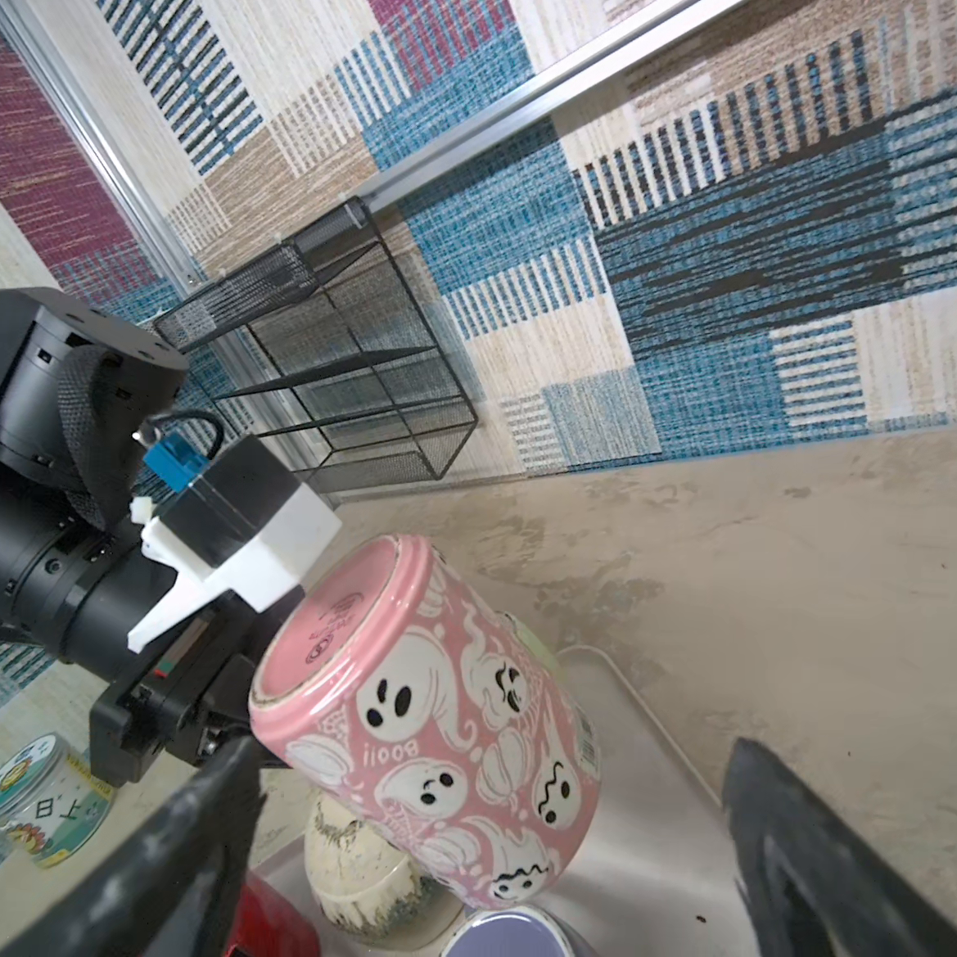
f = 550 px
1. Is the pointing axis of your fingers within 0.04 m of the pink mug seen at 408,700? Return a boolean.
false
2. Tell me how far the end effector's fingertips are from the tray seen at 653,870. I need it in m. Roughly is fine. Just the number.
0.29
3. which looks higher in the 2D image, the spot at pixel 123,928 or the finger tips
the finger tips
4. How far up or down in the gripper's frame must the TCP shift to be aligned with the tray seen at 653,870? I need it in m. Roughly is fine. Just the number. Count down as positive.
0.25
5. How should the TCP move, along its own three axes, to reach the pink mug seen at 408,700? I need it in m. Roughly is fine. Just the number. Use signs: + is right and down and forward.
[-0.03, 0.05, 0.06]
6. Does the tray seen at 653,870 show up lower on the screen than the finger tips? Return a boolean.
true
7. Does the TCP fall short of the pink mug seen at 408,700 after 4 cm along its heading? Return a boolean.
true
